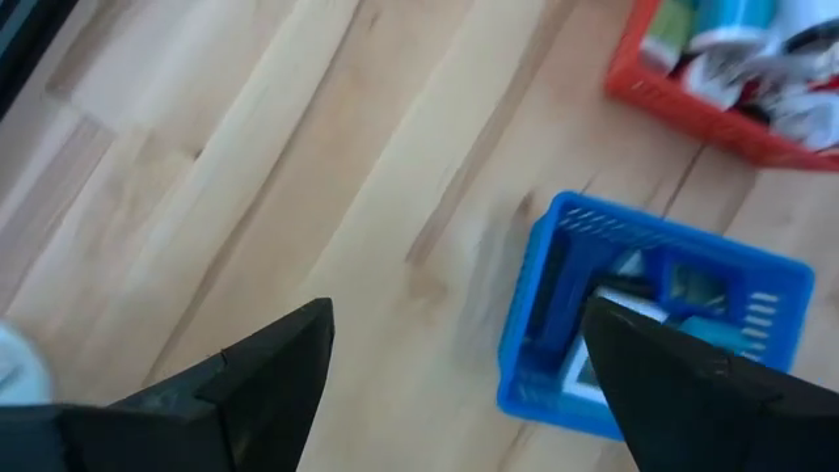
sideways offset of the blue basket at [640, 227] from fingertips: right 10.4cm
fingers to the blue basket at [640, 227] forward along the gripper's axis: 11.5cm
